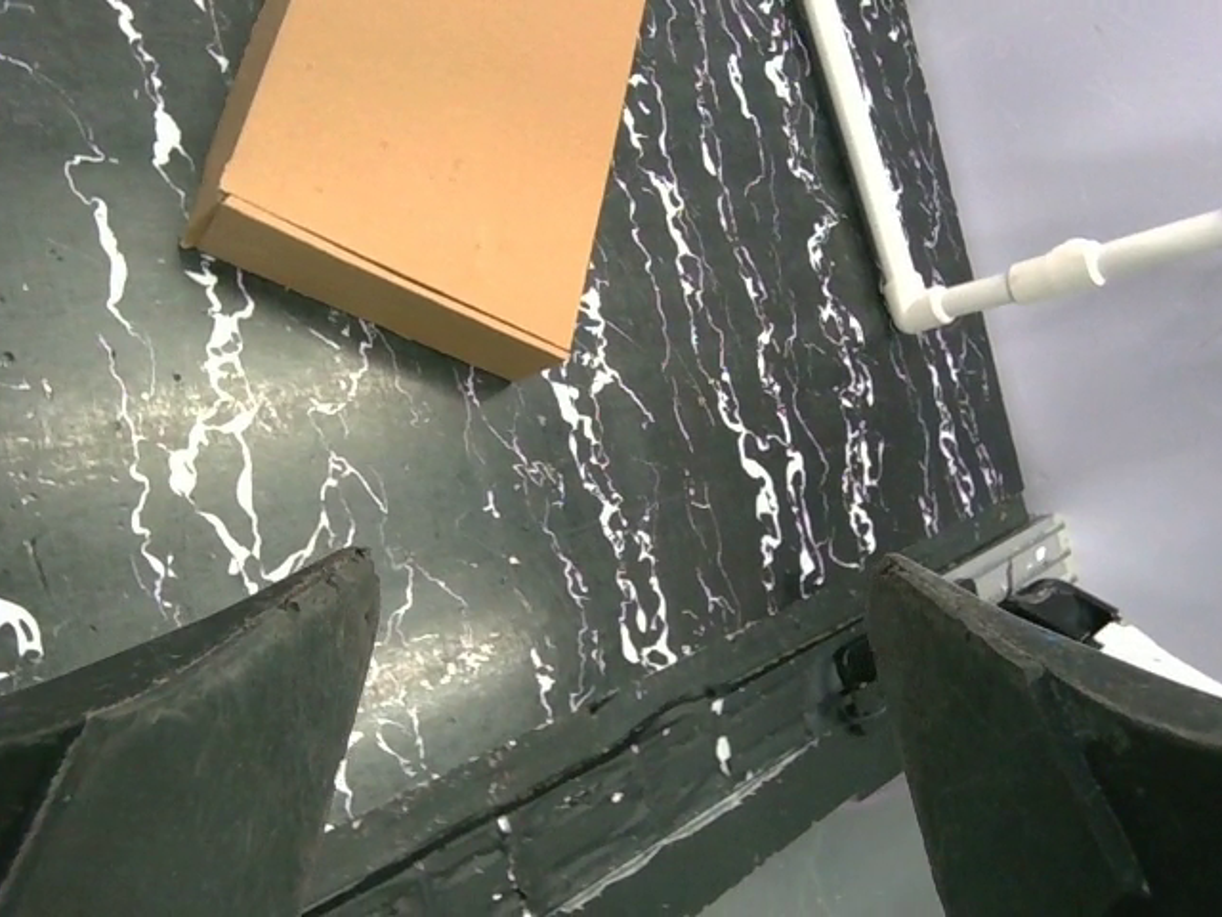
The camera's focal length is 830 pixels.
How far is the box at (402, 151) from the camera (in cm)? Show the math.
Physical size ≈ 19.5 cm
Edge pixels: (224, 112), (601, 195)
Size in the image = √((601 - 224)² + (195 - 112)²) = 386 px
Distance = focal length × physical size / size in the image = 830 × 19.5 / 386 = 41.9 cm
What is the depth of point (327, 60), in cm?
38.3
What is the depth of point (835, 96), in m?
0.71
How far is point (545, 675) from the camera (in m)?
0.48
